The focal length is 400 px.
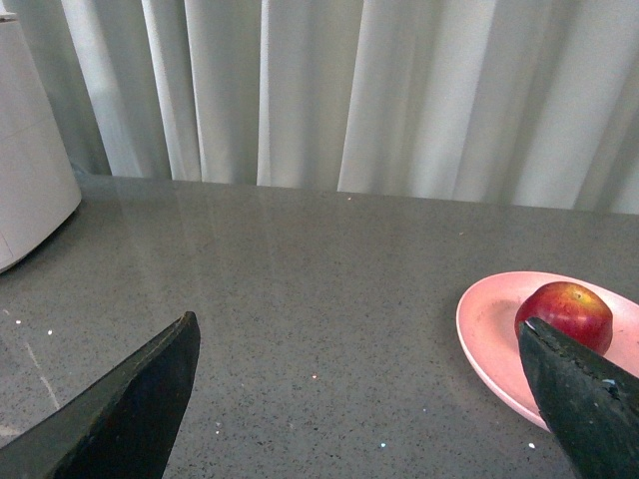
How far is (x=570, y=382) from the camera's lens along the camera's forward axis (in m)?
0.081

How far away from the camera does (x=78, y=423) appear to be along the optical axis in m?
0.064

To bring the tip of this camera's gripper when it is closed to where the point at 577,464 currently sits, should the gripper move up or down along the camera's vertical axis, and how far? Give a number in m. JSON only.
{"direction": "down", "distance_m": 0.023}

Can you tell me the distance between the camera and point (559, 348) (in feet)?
0.276

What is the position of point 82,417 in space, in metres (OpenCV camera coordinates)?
(-0.039, 0.028, 0.065)

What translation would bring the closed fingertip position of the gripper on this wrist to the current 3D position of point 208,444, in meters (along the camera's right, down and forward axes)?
(-0.099, 0.141, 0.221)

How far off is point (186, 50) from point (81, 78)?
0.231 meters

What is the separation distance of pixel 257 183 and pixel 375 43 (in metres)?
0.331

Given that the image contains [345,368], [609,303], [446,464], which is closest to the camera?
[446,464]

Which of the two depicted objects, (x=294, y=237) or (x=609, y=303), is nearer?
(x=609, y=303)

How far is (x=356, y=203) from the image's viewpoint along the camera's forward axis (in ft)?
2.351

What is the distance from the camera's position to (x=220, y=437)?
12.93 inches

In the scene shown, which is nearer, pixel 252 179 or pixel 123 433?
pixel 123 433

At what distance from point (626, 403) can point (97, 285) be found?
55.2 centimetres

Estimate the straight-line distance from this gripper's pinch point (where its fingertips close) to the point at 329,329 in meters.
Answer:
0.342

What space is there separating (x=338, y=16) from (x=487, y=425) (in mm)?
574

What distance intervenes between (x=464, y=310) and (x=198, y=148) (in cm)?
55.9

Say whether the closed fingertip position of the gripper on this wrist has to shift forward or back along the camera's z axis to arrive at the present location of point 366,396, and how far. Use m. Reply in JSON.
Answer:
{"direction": "forward", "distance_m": 0.261}

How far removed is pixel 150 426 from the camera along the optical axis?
0.078m

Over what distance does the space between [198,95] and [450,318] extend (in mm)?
526

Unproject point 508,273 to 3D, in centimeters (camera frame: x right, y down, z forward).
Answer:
(23.0, 3.4, 48.0)

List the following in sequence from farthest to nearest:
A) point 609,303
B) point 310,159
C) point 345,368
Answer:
point 310,159, point 609,303, point 345,368

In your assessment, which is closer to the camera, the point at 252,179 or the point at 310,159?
the point at 310,159

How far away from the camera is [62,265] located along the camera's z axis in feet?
1.789

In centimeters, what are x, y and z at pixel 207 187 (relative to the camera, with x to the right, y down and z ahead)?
(-21.7, -11.3, 77.4)

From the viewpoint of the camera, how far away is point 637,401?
6.8cm

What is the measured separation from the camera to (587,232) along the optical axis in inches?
24.46
